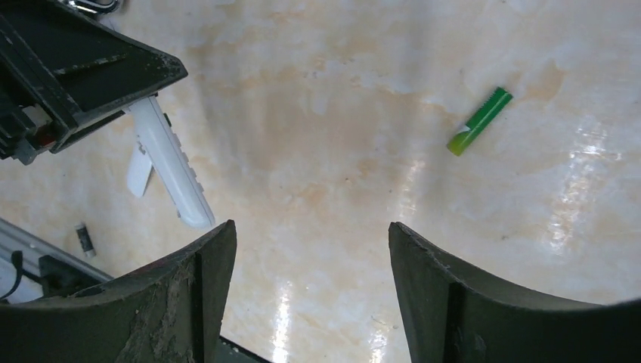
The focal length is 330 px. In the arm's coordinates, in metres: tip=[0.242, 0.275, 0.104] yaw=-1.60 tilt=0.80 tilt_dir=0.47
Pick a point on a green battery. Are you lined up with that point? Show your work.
Green battery: at (479, 121)
Where the gripper would land if it went straight down: (370, 191)
Gap right in the picture ≈ 0.066 m
Gap up in the picture ≈ 0.049 m
Picture right, in the arm's axes = (cos(yaw), sin(yaw)) = (cos(-1.60), sin(-1.60)) = (-0.029, -1.000)
Picture up, in the arm's axes = (-sin(yaw), cos(yaw)) = (1.000, -0.029)
Move = gap right × picture right + gap up × picture up = 0.066 × (-0.029, -1.000) + 0.049 × (1.000, -0.029) = (0.047, -0.067) m
Target = tip + move = (0.242, 0.275) + (0.047, -0.067) = (0.289, 0.208) m
Length of the move = √(0.047² + (-0.067)²) = 0.082 m
Lined up (within 0.02 m)? 0.082 ≥ 0.02, so no
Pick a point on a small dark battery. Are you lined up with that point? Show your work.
Small dark battery: at (85, 238)
Where the gripper would land if it went straight down: (370, 191)
Gap right in the picture ≈ -0.352 m
Gap up in the picture ≈ -0.093 m
Picture right, in the arm's axes = (cos(yaw), sin(yaw)) = (cos(-1.60), sin(-1.60)) = (-0.029, -1.000)
Picture up, in the arm's axes = (-sin(yaw), cos(yaw)) = (1.000, -0.029)
Move = gap right × picture right + gap up × picture up = -0.352 × (-0.029, -1.000) + (-0.093) × (1.000, -0.029) = (-0.083, 0.355) m
Target = tip + move = (0.242, 0.275) + (-0.083, 0.355) = (0.159, 0.630) m
Length of the move = √((-0.083)² + 0.355²) = 0.365 m
Lined up (within 0.02 m)? 0.365 ≥ 0.02, so no
